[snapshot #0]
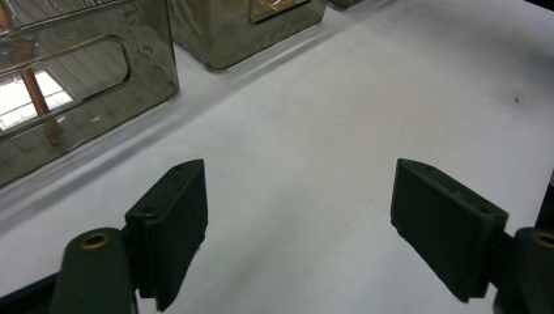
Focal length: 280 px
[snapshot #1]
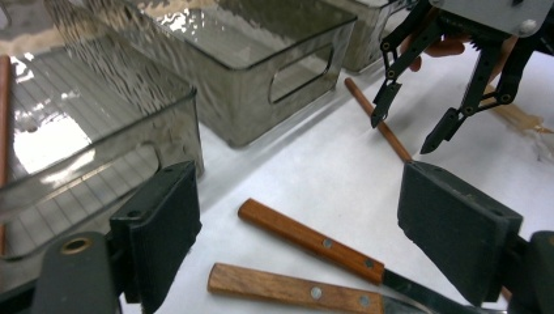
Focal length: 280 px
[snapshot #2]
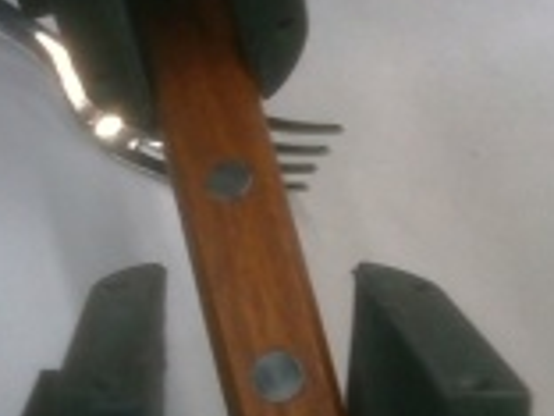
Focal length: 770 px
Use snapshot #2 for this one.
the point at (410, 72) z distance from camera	19 cm
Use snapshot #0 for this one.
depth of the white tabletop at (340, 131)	21 cm
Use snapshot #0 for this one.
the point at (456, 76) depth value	28 cm
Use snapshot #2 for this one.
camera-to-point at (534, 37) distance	19 cm
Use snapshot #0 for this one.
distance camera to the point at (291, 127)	21 cm
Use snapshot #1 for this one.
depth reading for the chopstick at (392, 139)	26 cm
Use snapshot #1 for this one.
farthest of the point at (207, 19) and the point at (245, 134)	the point at (207, 19)
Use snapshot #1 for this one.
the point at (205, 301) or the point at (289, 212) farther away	the point at (289, 212)
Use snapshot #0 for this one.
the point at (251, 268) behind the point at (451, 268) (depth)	7 cm
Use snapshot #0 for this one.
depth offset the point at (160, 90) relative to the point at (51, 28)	7 cm
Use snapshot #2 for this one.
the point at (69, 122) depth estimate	17 cm
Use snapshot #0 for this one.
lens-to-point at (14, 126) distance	14 cm
